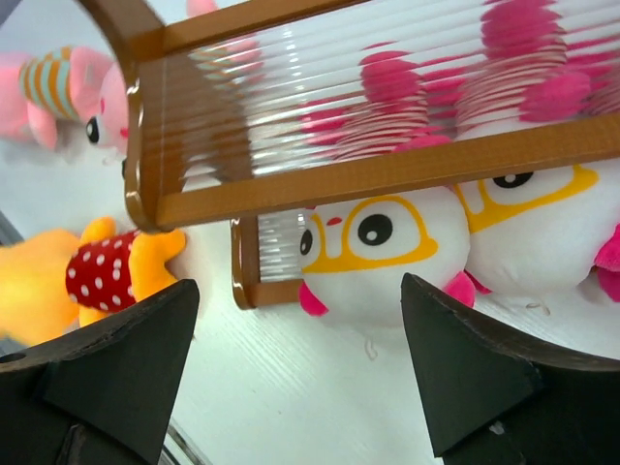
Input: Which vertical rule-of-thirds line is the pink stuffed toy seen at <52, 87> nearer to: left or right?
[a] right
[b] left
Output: b
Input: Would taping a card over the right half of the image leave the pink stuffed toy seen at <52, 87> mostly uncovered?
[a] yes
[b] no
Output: a
